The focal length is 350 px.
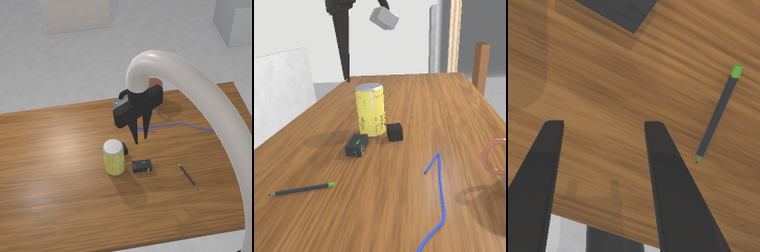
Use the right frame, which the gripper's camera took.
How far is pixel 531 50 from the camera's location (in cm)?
26.6

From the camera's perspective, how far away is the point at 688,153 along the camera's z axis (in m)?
0.351

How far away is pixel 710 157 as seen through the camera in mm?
357

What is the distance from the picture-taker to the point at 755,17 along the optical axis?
0.266m

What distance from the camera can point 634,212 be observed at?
40.3cm

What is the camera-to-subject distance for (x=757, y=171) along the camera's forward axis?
37.4 cm

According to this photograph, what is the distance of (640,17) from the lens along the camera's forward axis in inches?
9.13
